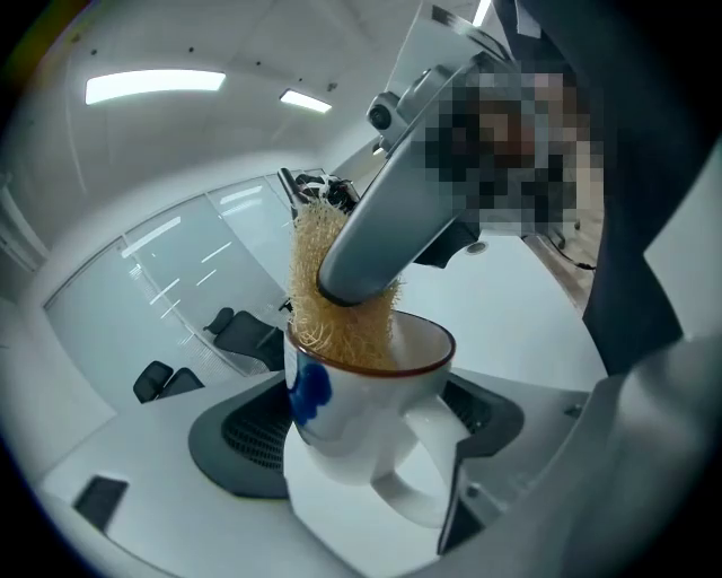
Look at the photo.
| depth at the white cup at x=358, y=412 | 53 millimeters |
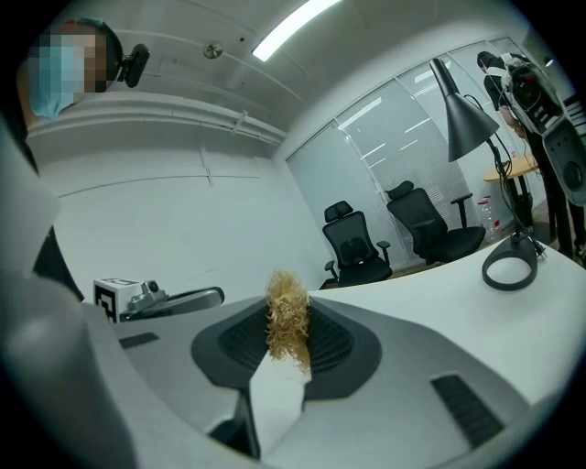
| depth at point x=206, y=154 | 1615 millimeters |
